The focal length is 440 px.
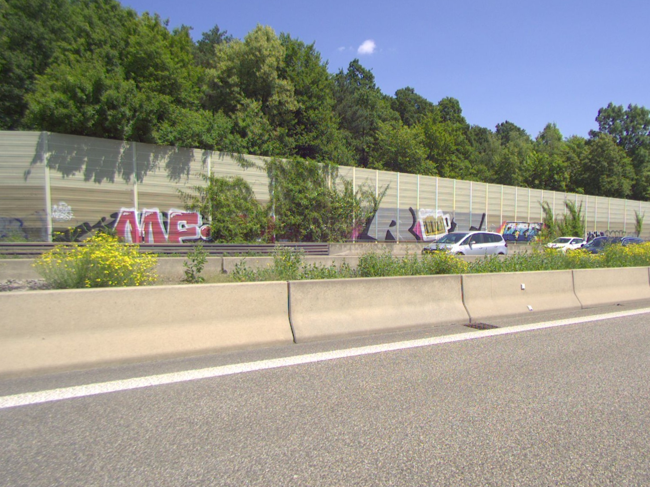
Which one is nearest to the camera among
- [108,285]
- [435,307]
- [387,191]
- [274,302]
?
[108,285]

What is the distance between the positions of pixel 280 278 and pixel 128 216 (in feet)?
64.7

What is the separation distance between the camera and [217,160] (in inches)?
1017

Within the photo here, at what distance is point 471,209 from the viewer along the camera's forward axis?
37394 mm

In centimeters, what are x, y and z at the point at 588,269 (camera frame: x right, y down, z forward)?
(614, 59, 1024)

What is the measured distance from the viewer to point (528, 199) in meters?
41.4

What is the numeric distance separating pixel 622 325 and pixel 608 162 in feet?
189

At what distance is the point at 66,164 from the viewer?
22.3 meters

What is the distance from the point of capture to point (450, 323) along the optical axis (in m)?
7.54

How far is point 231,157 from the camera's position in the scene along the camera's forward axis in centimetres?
2625

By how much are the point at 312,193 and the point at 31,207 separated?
50.4 ft

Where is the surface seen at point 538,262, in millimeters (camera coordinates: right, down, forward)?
(5153, 430, 10615)

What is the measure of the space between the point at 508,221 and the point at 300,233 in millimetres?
21695

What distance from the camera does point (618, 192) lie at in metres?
54.7

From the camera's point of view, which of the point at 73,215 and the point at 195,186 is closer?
the point at 73,215

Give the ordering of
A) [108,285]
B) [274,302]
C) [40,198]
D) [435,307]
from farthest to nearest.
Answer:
[40,198], [435,307], [274,302], [108,285]

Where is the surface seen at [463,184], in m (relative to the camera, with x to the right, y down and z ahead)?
(11.53, -4.72, 36.54)

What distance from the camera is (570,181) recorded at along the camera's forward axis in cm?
5979

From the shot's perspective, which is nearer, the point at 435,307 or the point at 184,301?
the point at 184,301

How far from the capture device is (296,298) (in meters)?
6.29

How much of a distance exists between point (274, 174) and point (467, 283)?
2085cm

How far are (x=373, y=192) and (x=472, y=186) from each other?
34.9ft

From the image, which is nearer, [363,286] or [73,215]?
[363,286]
